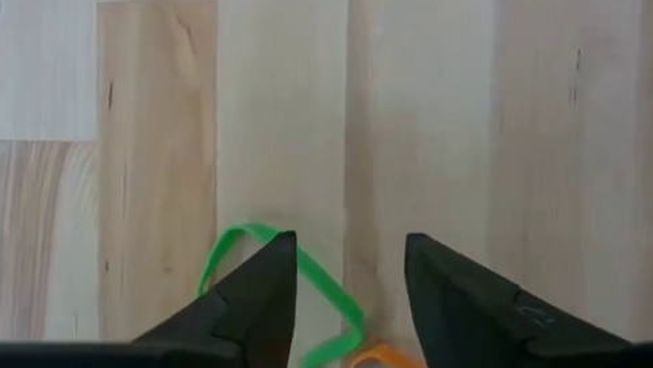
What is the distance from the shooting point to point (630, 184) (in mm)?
140

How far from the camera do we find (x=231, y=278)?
7.9 centimetres

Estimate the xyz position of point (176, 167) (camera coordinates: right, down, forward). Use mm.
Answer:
(-52, -6, 149)

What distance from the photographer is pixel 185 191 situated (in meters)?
0.149

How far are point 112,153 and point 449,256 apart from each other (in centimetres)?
11.9

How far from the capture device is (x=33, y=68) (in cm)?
15.0

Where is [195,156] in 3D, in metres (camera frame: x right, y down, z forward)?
(-0.045, -0.010, 0.148)

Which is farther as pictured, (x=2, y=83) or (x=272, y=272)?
(x=2, y=83)

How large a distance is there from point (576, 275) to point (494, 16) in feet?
0.285

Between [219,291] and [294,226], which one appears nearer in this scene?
[219,291]

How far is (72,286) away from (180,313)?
0.114 metres

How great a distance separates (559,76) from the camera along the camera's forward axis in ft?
0.457

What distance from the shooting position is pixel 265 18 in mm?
144

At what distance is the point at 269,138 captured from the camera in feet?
0.480

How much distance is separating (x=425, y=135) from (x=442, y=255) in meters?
0.060

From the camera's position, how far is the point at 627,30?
0.450 ft

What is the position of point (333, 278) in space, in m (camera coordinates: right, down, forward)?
(0.002, 0.032, 0.148)

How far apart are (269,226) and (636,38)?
13.0 centimetres

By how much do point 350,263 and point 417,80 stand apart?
0.209ft

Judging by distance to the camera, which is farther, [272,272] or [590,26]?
[590,26]

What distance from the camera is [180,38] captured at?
0.146m
